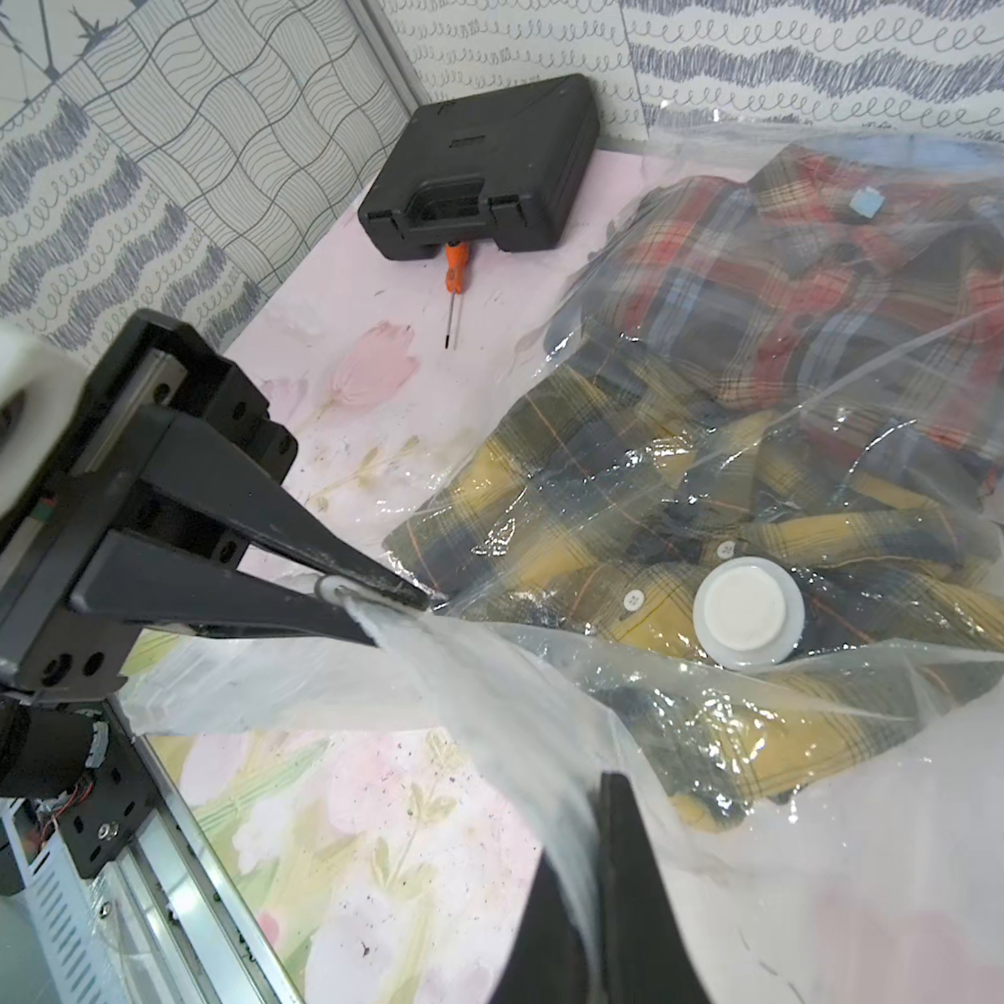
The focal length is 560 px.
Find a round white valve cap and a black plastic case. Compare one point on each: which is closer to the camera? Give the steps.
Round white valve cap: at (753, 642), depth ≈ 26.6 cm
Black plastic case: at (490, 155), depth ≈ 57.5 cm
Depths: 26.6 < 57.5
Closer to the camera: round white valve cap
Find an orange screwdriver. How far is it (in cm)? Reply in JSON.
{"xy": [457, 253], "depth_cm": 60.3}
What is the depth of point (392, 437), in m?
0.543
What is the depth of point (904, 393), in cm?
33.3
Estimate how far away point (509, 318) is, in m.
0.562
